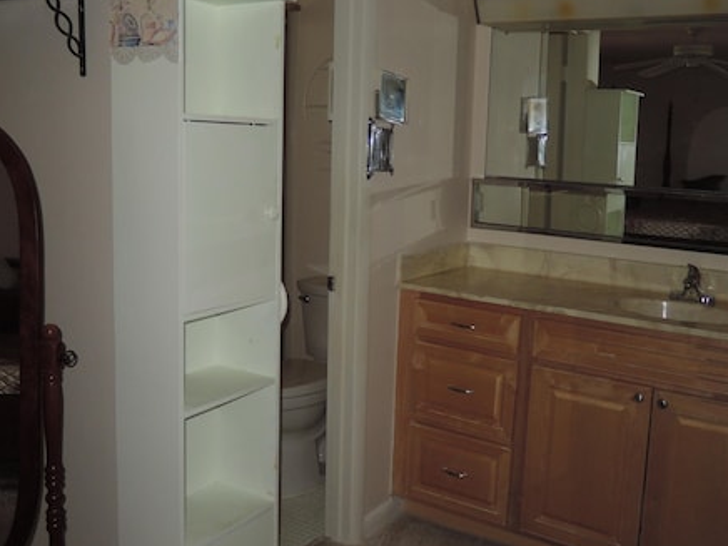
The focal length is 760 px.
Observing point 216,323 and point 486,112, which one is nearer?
point 216,323

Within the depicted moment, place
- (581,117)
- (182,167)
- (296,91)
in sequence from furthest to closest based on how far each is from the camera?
(296,91) → (581,117) → (182,167)

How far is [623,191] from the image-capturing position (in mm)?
2844

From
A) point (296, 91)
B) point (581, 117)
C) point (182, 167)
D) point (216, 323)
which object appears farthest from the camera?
point (296, 91)

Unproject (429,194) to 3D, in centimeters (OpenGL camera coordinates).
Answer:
(26, 30, -291)

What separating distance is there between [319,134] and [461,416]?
1.51 m

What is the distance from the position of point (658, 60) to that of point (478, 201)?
2.95ft

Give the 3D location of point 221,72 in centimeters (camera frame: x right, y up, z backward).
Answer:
(-34, 48, -184)

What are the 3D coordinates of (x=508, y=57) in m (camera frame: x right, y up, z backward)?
(0.59, 0.88, -3.05)

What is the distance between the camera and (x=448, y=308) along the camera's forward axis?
8.91ft

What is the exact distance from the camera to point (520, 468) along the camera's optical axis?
2631 mm

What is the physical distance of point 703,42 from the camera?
2.62 m

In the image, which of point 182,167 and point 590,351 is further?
point 590,351

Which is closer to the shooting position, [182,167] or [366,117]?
[182,167]

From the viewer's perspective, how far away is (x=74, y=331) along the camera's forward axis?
2.01 metres

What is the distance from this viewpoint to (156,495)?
1781 millimetres

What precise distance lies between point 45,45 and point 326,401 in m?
1.60

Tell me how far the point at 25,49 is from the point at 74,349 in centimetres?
77

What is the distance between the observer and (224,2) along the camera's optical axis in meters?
1.77

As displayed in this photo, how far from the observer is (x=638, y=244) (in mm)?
2828

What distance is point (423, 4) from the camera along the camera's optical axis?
2.70 m

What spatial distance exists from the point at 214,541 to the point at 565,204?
1862 mm

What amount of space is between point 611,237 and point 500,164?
56 centimetres
